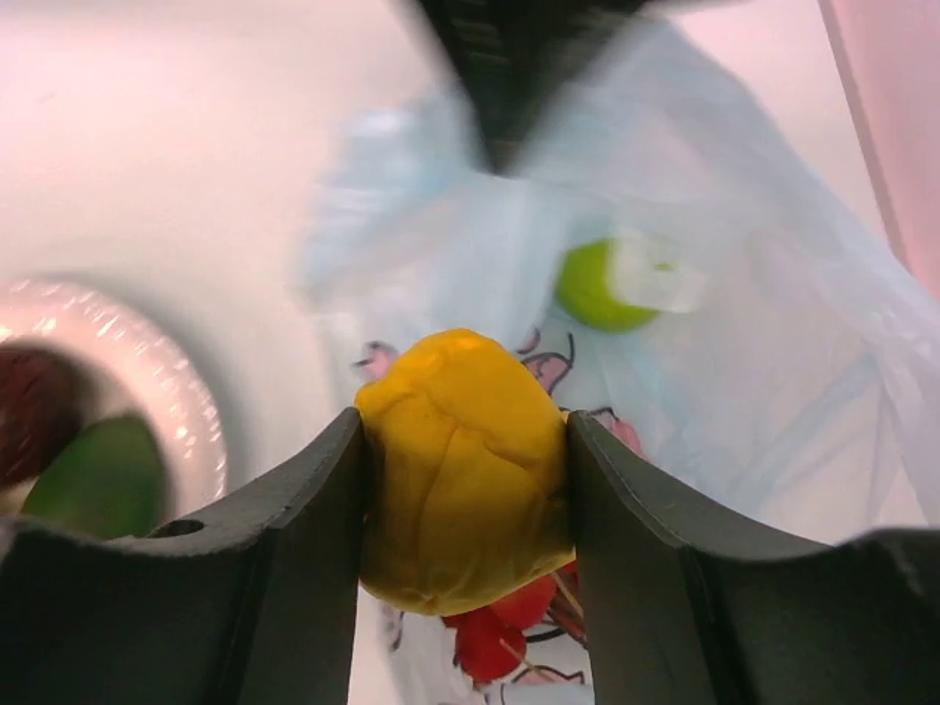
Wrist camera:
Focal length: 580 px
Q1. Would you mind estimating how wide the lumpy yellow fruit located at (463, 478) is (centimetres)?
A1. 4.2 centimetres

Q2. How much length does the lumpy yellow fruit located at (463, 478) have (centimetres)?
A2. 6.3 centimetres

